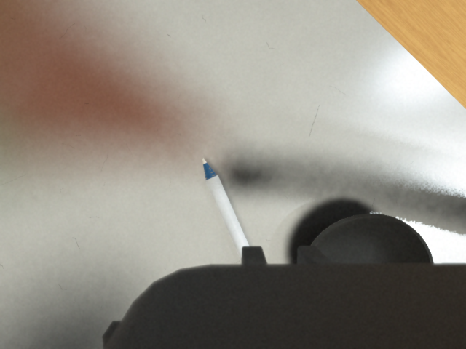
How far must the end effector move forward until its tips are level with the marker?
The marker is 121mm ahead.
How far do the arm's fingertips sit from the point at (12, 286)?
roughly 315mm
Should the hand be moved left or right to match up with the marker?
For the marker, it's left.
How far forward is the point at (311, 152), measured from the fingertips along where the gripper points?
Still 134mm.
in gripper-cam coordinates, is the point at (311, 152) an up move or a down move?
The answer is up.
Is the point at (434, 256) to the gripper's left or to its right?
It's right for the point at (434, 256).
By how much, and which way, is the point at (311, 152) off to the side of the gripper?
61mm right, approximately.
